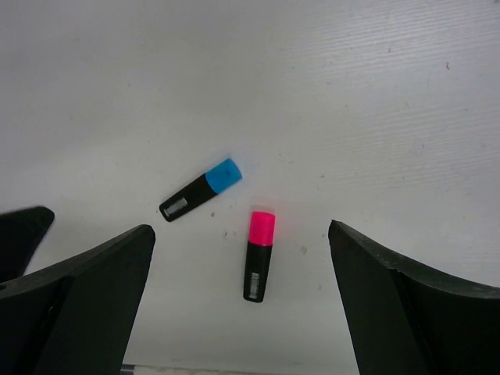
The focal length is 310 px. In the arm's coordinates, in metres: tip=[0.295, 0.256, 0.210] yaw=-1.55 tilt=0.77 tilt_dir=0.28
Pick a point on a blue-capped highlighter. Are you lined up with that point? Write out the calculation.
Blue-capped highlighter: at (223, 176)
Spot straight below the gripper: (290, 184)
Offset right in the image ~ -0.068 m
Offset up in the image ~ 0.009 m
Image right, in the arm's axes = (cos(yaw), sin(yaw)) = (cos(-1.55), sin(-1.55)) = (0.021, -1.000)
Image up, in the arm's axes = (-sin(yaw), cos(yaw)) = (1.000, 0.021)
Move = offset right * image right + offset up * image up = -0.068 * (0.021, -1.000) + 0.009 * (1.000, 0.021) = (0.008, 0.068) m
New position = tip + move = (0.295, 0.256) + (0.008, 0.068) = (0.303, 0.324) m
Length of the move = sqrt(0.008**2 + 0.068**2) = 0.068 m
Lined up (within 0.02 m)? 0.068 >= 0.02, so no
